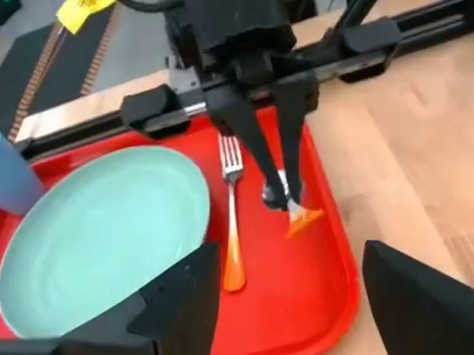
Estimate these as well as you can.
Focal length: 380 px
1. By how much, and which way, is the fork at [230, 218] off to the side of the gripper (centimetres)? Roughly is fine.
4 centimetres to the left.
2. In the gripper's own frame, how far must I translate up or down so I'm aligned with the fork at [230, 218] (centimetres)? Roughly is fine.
11 centimetres down.
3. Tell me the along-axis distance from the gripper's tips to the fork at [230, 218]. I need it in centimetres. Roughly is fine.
28 centimetres.
